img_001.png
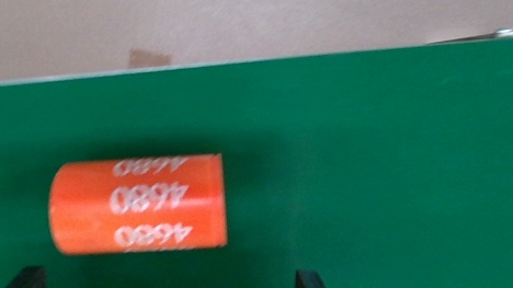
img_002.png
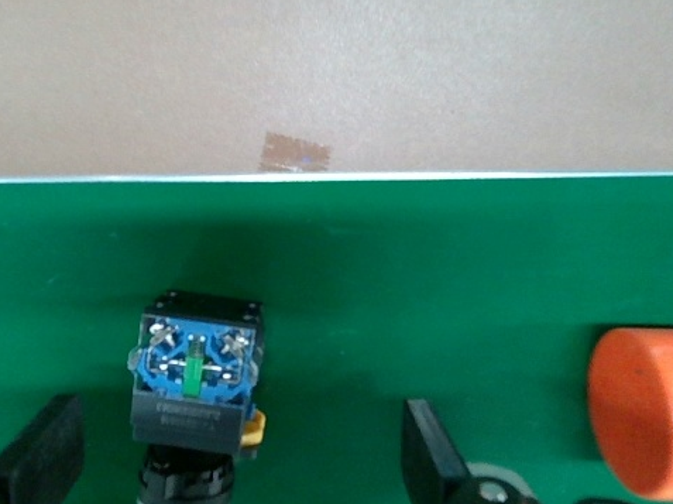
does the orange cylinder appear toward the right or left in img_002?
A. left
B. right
B
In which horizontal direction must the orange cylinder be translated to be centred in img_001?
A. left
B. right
B
